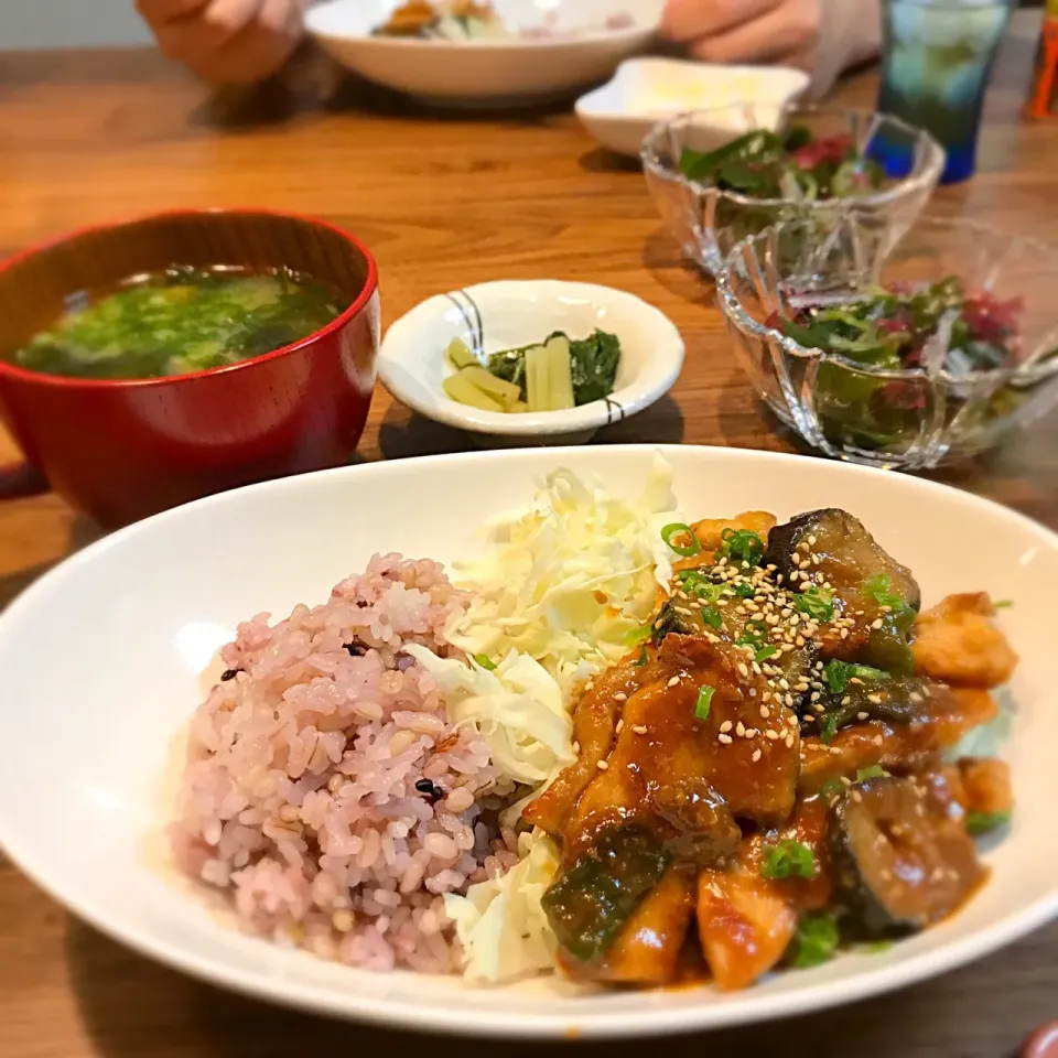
1. I wonder which is bigger, the white shallow dish at (519, 330) or the eggplant slice at (852, 586).
The white shallow dish
2. Is it the clear glass bowl at (745, 215) or the eggplant slice at (852, 586) that's farther from the camera?
The clear glass bowl
3. how long is the clear glass bowl at (745, 215) actually, not in the image
4.5 in
